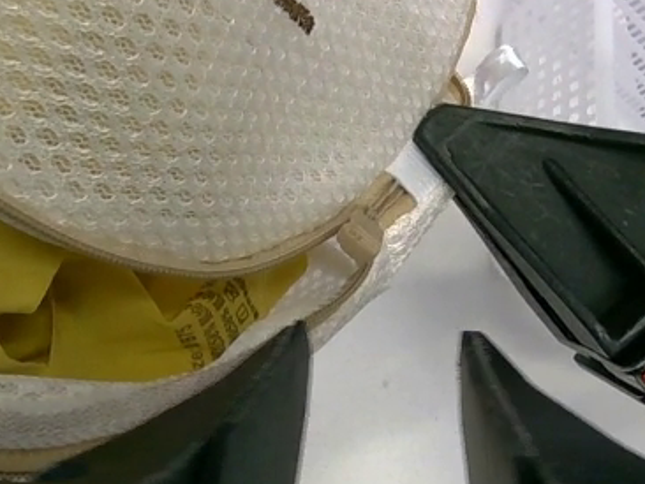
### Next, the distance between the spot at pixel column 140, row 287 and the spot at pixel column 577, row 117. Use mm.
308 mm

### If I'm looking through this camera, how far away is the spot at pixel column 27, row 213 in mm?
108 mm

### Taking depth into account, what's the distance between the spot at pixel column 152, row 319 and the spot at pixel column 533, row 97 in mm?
344 mm

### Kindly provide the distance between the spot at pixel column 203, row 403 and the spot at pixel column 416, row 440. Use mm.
287 mm

